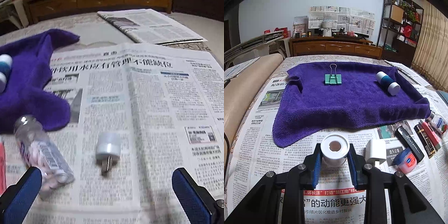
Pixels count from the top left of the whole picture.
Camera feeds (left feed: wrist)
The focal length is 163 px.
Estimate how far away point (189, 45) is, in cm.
28.9
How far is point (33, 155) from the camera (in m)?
0.131
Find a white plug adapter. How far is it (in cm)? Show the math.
Location: (107, 147)
Opposite edges: (106, 175), (109, 132)
Size in pixels = √((109 − 106)² + (175 − 132)²) = 43 px
True size ≈ 4.1 cm
Depth = focal length × true size / size in pixels = 163 × 4.1 / 43 = 15.5 cm
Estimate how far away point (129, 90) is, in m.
0.209
